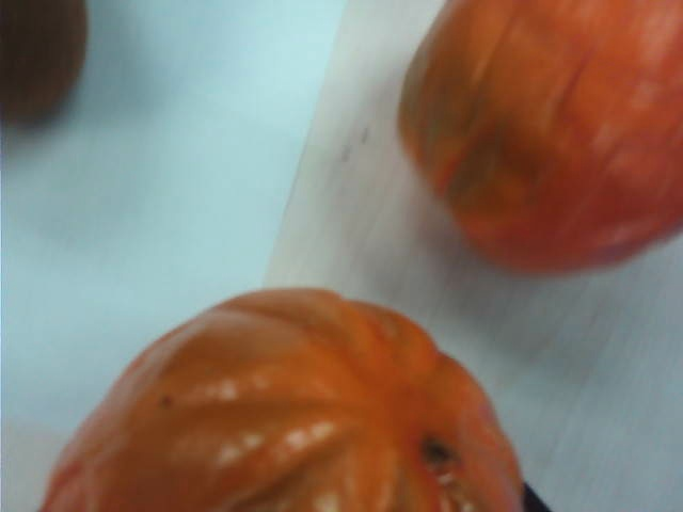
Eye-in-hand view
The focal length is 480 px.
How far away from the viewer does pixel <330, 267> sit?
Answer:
14.4 cm.
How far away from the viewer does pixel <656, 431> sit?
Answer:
16.5 cm.
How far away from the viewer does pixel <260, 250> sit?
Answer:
14.0 cm.
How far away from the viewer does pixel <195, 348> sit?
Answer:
7.1 cm.
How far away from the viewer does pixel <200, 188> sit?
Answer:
13.7 cm.
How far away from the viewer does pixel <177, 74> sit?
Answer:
13.6 cm.
